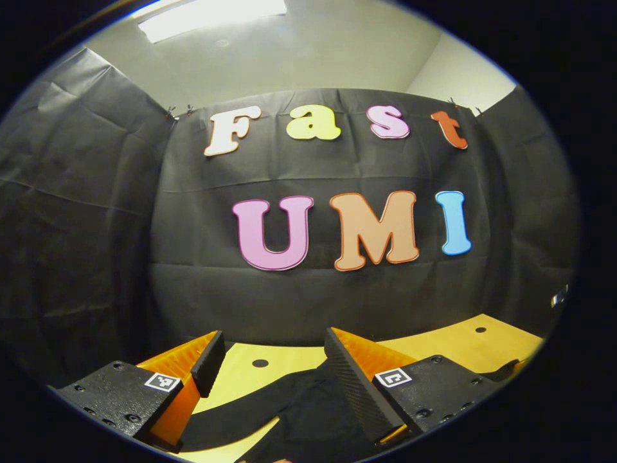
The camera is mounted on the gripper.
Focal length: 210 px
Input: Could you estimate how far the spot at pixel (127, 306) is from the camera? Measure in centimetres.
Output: Close to 48.1 centimetres.
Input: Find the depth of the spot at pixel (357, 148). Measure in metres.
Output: Roughly 0.757 metres from the viewpoint.
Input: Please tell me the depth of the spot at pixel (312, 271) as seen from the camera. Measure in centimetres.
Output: It's about 70.0 centimetres away.
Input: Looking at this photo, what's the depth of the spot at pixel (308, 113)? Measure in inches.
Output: Around 31.6 inches.
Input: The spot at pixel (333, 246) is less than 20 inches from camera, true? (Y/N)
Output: N
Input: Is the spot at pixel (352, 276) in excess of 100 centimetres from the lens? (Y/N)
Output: N
